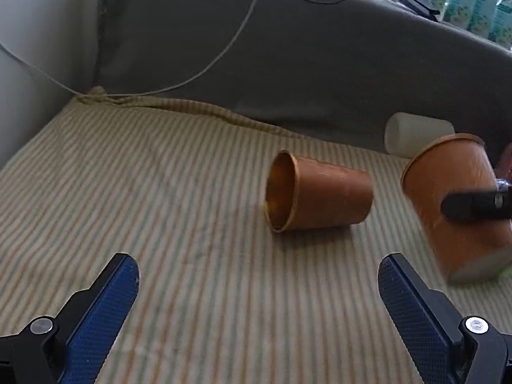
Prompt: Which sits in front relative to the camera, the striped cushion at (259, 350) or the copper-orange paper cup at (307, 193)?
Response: the striped cushion

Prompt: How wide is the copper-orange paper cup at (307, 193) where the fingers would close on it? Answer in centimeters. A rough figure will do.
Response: 6 cm

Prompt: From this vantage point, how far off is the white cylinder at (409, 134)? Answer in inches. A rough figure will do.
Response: 18 in

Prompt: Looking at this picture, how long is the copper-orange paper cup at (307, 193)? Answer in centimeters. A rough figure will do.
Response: 10 cm

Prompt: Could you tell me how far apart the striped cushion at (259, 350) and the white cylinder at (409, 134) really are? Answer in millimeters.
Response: 372 mm

